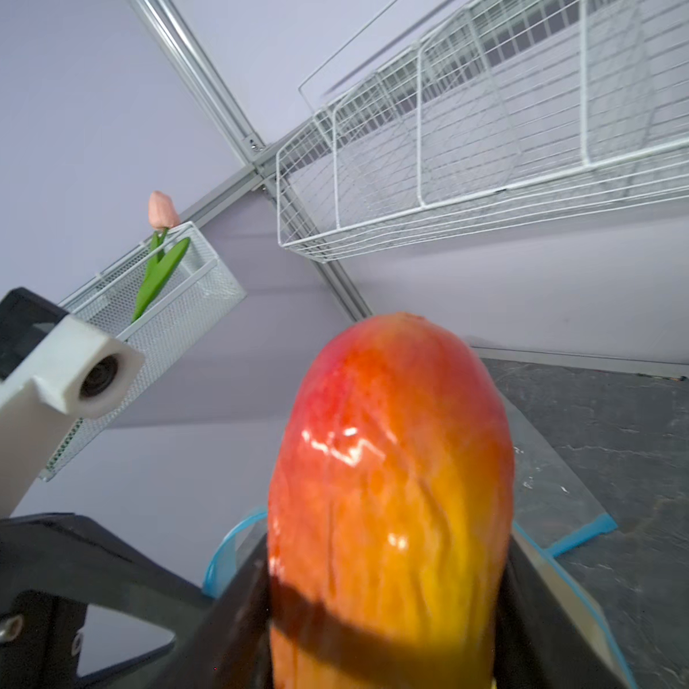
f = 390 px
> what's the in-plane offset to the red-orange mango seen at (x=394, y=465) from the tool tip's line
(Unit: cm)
0.2 centimetres right / 3.9 centimetres up
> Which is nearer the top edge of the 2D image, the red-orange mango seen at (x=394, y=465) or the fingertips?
The red-orange mango seen at (x=394, y=465)
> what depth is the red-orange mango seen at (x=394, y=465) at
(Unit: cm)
Approx. 6.7 centimetres
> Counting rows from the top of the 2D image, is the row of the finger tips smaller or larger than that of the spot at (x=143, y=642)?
Smaller
